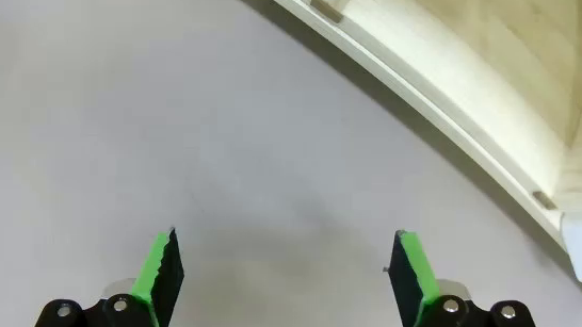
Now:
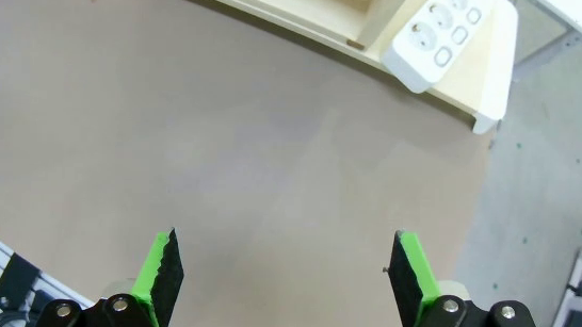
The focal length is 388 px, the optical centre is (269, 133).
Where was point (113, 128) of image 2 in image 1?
[88, 232]
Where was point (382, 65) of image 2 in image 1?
[555, 232]
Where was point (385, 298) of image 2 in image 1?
out of view
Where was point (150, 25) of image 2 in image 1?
[192, 49]
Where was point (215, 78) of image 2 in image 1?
[292, 187]
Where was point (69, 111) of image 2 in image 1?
[18, 175]
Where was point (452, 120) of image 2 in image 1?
[578, 295]
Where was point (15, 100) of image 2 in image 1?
out of view
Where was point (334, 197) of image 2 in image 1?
out of view
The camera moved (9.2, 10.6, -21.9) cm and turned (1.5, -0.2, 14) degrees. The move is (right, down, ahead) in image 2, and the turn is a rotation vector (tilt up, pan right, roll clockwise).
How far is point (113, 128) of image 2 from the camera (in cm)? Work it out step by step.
Same point in image 1: (88, 232)
Lens distortion: too large to triangulate
Depth ≈ 45.3 cm
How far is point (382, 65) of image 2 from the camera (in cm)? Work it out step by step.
Same point in image 1: (555, 232)
Lens distortion: too large to triangulate
Depth ≈ 44.3 cm
